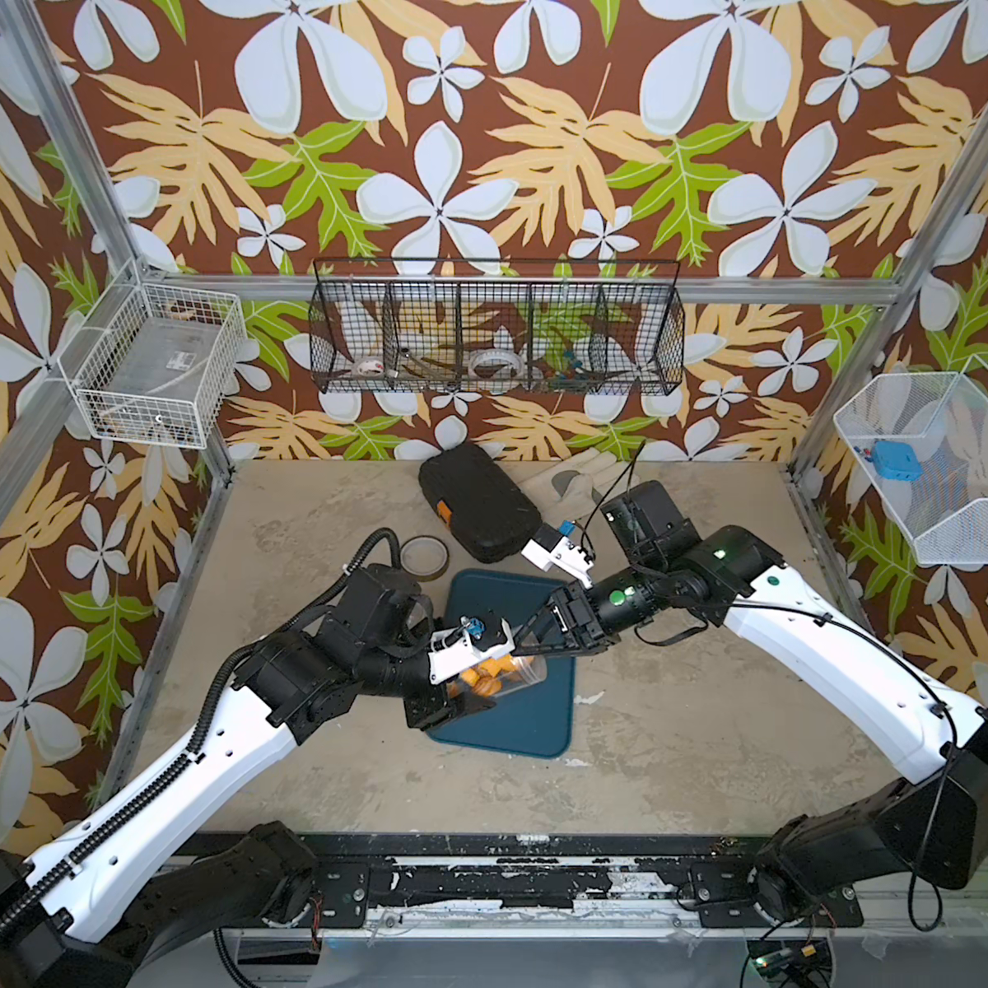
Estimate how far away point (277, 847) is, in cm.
66.1
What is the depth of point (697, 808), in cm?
83.0
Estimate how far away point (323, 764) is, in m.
0.862
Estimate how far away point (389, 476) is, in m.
1.226
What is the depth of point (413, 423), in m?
1.199
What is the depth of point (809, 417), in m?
1.182
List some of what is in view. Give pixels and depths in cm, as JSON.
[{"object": "blue object in basket", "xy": [891, 459], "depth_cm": 87.7}, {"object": "black base rail", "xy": [345, 881], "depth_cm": 76.5}, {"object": "black plastic tool case", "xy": [472, 494], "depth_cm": 110.3}]
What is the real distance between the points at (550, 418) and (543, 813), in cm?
70.9
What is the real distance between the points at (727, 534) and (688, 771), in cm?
46.1
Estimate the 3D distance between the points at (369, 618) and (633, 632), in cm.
27.6
